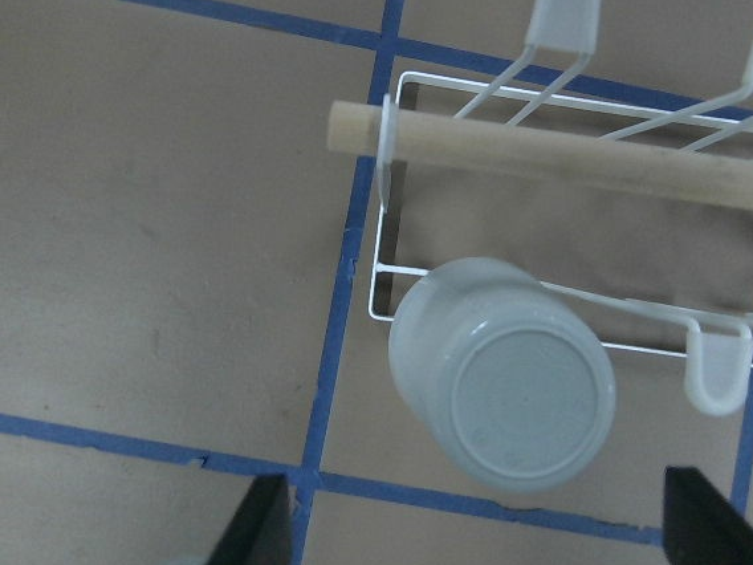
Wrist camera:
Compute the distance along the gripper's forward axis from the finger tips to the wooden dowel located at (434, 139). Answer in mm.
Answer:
12
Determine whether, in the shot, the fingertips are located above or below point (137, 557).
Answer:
above
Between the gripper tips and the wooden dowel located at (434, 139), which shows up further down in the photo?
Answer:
the gripper tips
